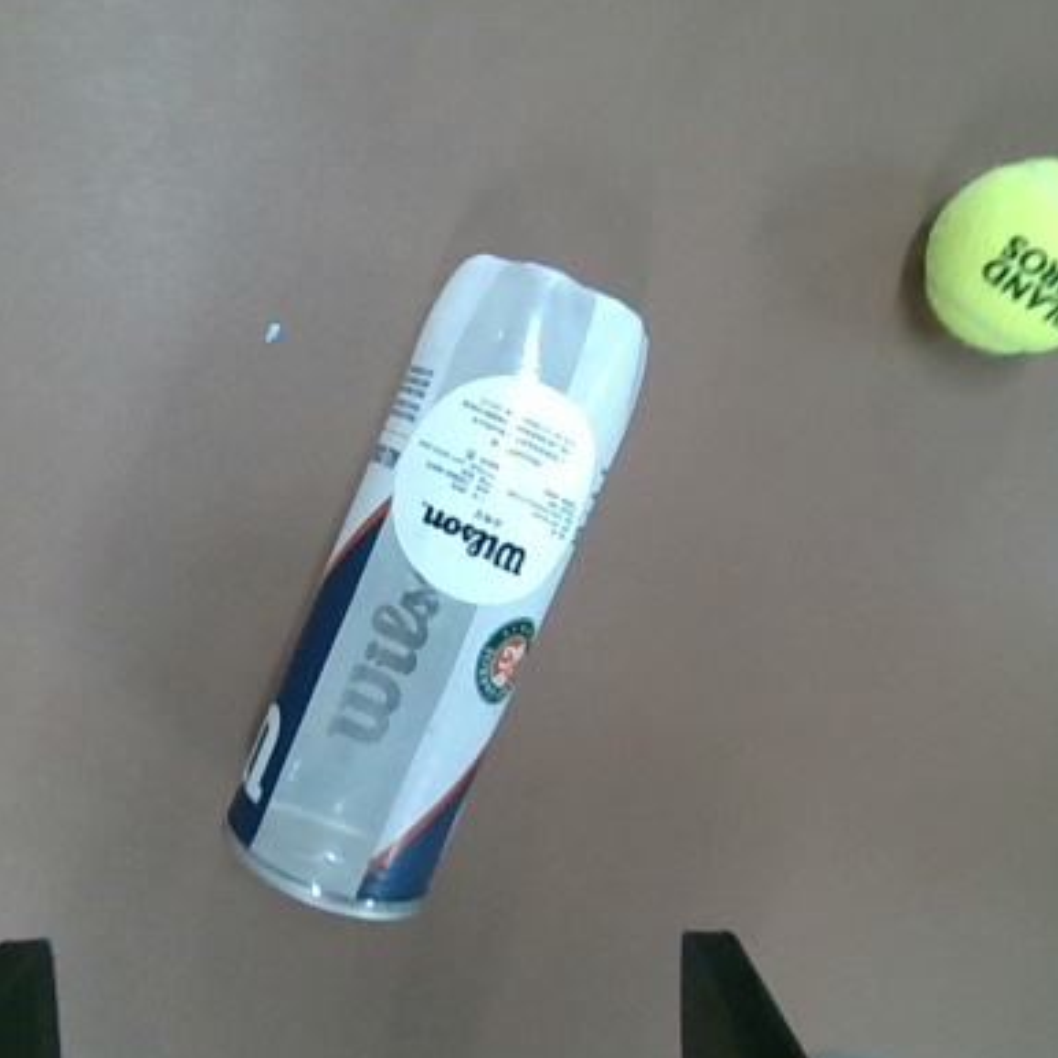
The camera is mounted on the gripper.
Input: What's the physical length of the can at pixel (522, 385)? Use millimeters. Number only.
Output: 210
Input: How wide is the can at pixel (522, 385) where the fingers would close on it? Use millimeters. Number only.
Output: 70
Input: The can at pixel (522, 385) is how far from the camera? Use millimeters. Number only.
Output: 321
